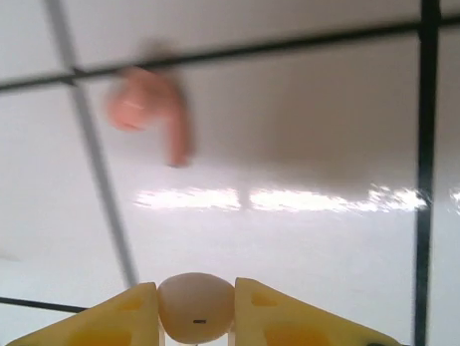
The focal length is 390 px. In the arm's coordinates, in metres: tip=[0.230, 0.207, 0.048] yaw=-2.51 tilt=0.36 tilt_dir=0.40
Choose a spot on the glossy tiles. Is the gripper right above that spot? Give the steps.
Glossy tiles: at (287, 199)
Spot straight below the gripper: (195, 306)
Error right in the picture ≈ 0.015 m
Error up in the picture ≈ 0.011 m
Picture right, in the arm's axes = (cos(yaw), sin(yaw)) = (cos(-2.51), sin(-2.51)) = (-0.807, -0.590)
Picture up, in the arm's axes = (-sin(yaw), cos(yaw)) = (0.590, -0.807)
Move = error right × picture right + error up × picture up = 0.015 × (-0.807, -0.590) + 0.011 × (0.590, -0.807) = (-0.006, -0.018) m
New position = tip + move = (0.230, 0.207) + (-0.006, -0.018) = (0.224, 0.189) m
Distance to move = √((-0.006)² + (-0.018)²) = 0.019 m
Lined up (within 0.02 m)? 0.019 < 0.02, so yes
